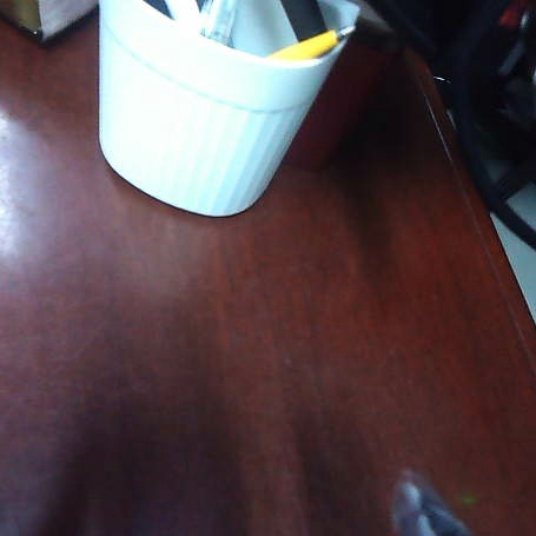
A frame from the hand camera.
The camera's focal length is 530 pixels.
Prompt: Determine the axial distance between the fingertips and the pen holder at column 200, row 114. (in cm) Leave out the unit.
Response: 12.1

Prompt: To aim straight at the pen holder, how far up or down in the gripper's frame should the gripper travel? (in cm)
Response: up by 5.8

